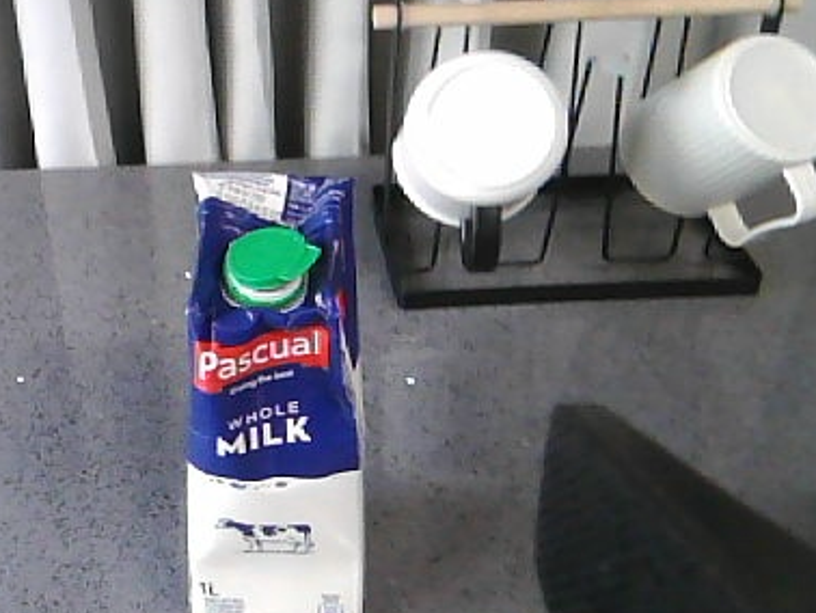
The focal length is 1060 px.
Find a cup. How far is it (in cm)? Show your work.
Pixel: (748, 121)
Edge pixels: (693, 69), (795, 225)
Apparent size = √((795 - 693)² + (225 - 69)²) = 186 px
True size ≈ 10.2 cm
Distance = focal length · true size / apparent size = 1060 · 10.2 / 186 = 58.1 cm
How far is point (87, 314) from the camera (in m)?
0.67
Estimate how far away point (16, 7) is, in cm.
75.9
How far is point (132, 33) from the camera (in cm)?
79.8
